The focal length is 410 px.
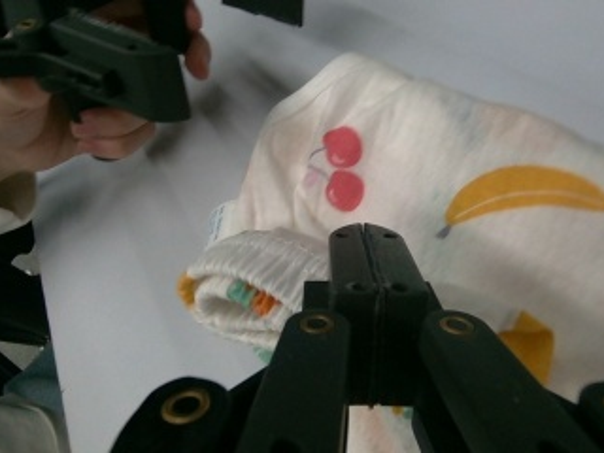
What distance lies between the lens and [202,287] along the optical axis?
5.67 inches

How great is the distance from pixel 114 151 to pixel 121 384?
122 millimetres

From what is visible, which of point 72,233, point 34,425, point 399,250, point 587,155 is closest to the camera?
point 399,250

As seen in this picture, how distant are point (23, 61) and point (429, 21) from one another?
0.159 metres

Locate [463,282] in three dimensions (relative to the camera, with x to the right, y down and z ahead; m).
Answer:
(0.050, 0.017, 0.125)

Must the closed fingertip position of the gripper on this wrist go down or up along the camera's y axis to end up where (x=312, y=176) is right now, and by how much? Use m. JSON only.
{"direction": "up", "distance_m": 0.025}

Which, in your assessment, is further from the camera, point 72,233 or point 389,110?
point 72,233

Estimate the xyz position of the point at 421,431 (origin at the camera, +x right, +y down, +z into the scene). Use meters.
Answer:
(0.021, 0.035, 0.070)

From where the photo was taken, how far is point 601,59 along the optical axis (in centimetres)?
13.4

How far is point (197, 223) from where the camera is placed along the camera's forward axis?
0.218 m

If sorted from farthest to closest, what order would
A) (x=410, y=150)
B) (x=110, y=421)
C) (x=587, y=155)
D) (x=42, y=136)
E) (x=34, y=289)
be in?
(x=34, y=289) > (x=42, y=136) > (x=110, y=421) > (x=410, y=150) > (x=587, y=155)

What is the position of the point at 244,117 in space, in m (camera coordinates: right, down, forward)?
(-0.032, -0.060, 0.229)

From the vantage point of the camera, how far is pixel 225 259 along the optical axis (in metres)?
0.128

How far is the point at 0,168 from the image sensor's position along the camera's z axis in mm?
235

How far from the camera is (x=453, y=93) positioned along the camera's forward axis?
0.452 ft

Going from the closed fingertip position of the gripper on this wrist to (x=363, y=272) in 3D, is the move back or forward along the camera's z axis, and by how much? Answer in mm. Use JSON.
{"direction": "back", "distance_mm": 31}

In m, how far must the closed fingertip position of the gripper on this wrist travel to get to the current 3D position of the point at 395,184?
0.037

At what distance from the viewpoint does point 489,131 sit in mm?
128

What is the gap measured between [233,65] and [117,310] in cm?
16.0

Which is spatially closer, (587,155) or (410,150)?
(587,155)

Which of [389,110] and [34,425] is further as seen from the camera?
[34,425]

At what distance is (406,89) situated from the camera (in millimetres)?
143

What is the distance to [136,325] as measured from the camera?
0.709ft

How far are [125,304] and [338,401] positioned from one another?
0.204 m

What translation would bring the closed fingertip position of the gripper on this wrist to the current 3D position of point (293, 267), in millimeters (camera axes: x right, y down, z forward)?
(-16, 5, 5)

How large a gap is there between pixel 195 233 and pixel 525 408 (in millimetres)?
188
